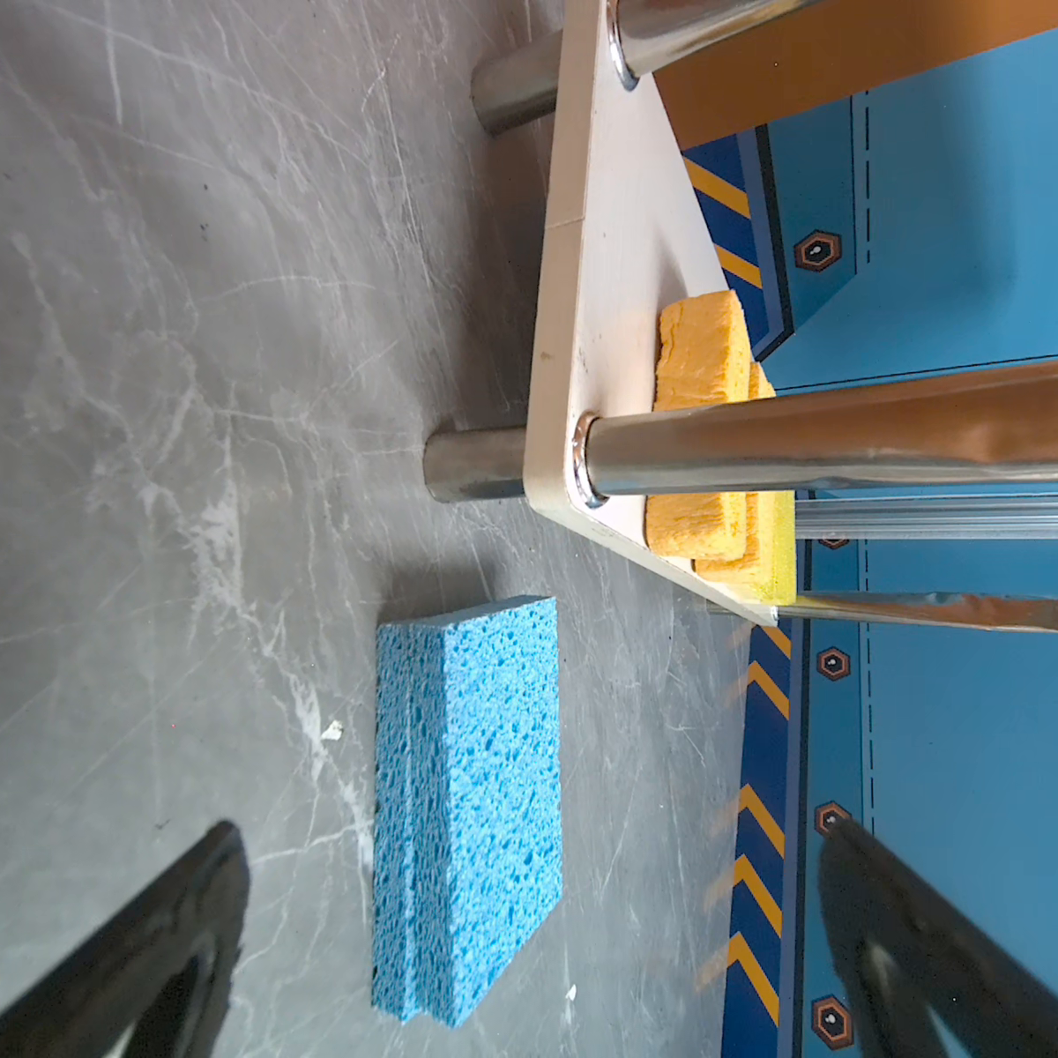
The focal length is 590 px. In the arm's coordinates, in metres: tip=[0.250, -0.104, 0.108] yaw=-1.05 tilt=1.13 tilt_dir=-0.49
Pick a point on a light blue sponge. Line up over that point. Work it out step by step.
Light blue sponge: pixel (466, 670)
Where the gripper would land: (161, 756)
Offset right in the picture ≈ 0.080 m
Offset up in the picture ≈ 0.007 m
Picture right, in the arm's axes = (cos(yaw), sin(yaw)) = (cos(-1.05), sin(-1.05)) = (0.498, -0.867)
Picture up, in the arm's axes = (-sin(yaw), cos(yaw)) = (0.867, 0.498)
Move = offset right * picture right + offset up * picture up = 0.080 * (0.498, -0.867) + 0.007 * (0.867, 0.498) = (0.046, -0.066) m
Goal = tip + move = (0.250, -0.104) + (0.046, -0.066) = (0.296, -0.170) m
Distance to move = sqrt(0.046^2 + (-0.066)^2) = 0.080 m
Already lined up (within 0.02 m)? 0.080 >= 0.02, so no
